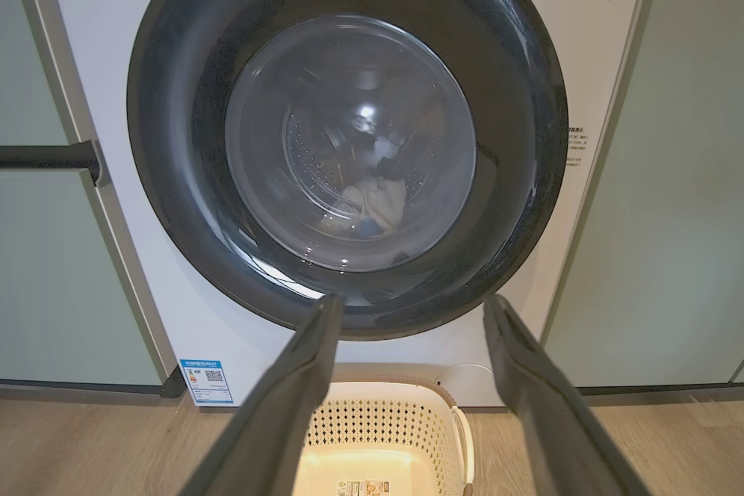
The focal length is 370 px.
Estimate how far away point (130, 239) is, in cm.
48.7
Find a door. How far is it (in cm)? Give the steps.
Position in the image: (527, 141)
Edges: (137, 166), (563, 166)
Span in pixels = 563 - 137 = 426 px
Actual span ≈ 46.8 cm
Distance = focal length × actual span / span in pixels = 370 × 46.8 / 426 = 40.6 cm
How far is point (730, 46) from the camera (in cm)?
38.3
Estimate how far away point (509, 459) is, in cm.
61.7
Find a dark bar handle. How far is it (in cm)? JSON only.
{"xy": [13, 156], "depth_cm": 42.2}
